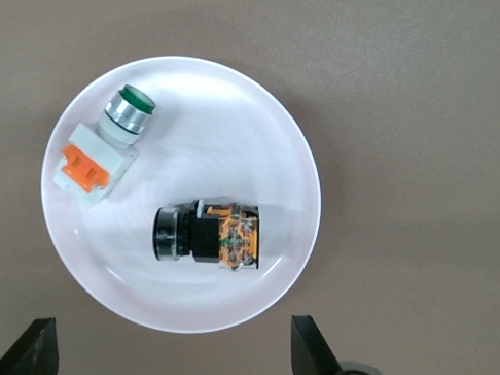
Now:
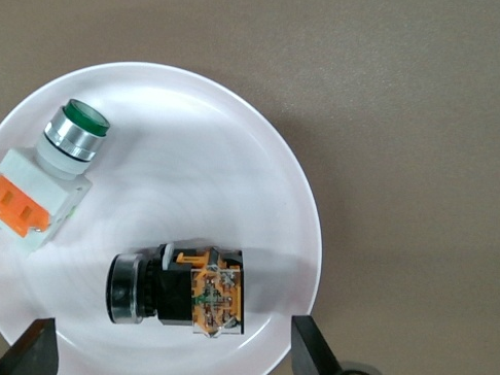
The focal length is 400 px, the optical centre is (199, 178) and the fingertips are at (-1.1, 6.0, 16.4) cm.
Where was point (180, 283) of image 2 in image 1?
[210, 229]
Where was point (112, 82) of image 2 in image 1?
[157, 71]
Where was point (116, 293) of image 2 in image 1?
[161, 235]
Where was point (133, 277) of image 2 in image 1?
[173, 225]
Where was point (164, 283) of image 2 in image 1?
[198, 228]
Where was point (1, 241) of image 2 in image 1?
[68, 196]
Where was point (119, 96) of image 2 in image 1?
[163, 82]
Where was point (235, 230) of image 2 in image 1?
[252, 190]
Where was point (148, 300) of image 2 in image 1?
[185, 241]
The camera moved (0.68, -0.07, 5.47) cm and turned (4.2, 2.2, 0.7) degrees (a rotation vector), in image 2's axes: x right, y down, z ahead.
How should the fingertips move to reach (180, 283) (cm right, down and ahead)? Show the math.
Same point in image 1: (210, 229)
Lens distortion: small
Corrected for the turn = (210, 229) rotated by (-4.2, -2.2, -0.7) degrees = (195, 259)
Disparity in y = 259 - 283 = -24 px
Pixels from centre = 259 - 178 = 81 px
Depth = (focal length * move down - pixels from centre * move ahead) / disparity = (400 * (-0.07) - 81 * 5.47) / (-24) = (-28 - 443.07) / (-24) = -471.07 / (-24) = 19.6 cm
Right of the camera = (x - centre x) * depth / focal length = (180 - 199) * 19.6 / 400 = -0.9 cm
Down from the camera = (y - centre y) * depth / focal length = (283 - 178) * 19.6 / 400 = 5.1 cm
From the fingertips = (right, down, depth) - fingertips = (-0.9, 5.1, 19.6) - (-1.1, 6.0, 16.4) = (0.2, -0.9, 3.2) cm
Between the fingers? no
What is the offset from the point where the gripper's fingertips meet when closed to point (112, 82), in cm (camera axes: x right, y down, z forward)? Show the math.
Same point in image 1: (157, 71)
Lens distortion: small
Corrected for the turn = (157, 71) rotated by (-4.2, -2.2, -0.7) degrees = (141, 102)
Disparity in x = 141 - 112 = 29 px
Pixels from centre = 141 - 199 = -58 px
Depth = (focal length * move right - pixels from centre * move ahead) / disparity = (400 * 0.68 - (-58) * 5.47) / 29 = (272 - (-317.26)) / 29 = 589.26 / 29 = 20.3 cm
Right of the camera = (x - centre x) * depth / focal length = (112 - 199) * 20.3 / 400 = -4.4 cm
Down from the camera = (y - centre y) * depth / focal length = (82 - 178) * 20.3 / 400 = -4.9 cm
From the fingertips = (right, down, depth) - fingertips = (-4.4, -4.9, 20.3) - (-1.1, 6.0, 16.4) = (-3.3, -10.9, 3.9) cm
Between the fingers? no
